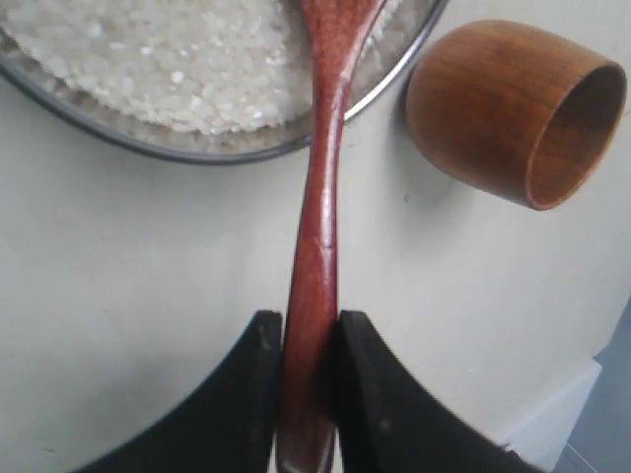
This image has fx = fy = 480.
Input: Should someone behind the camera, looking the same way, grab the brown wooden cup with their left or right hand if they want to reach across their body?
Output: left
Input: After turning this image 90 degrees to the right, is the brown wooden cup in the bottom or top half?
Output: bottom
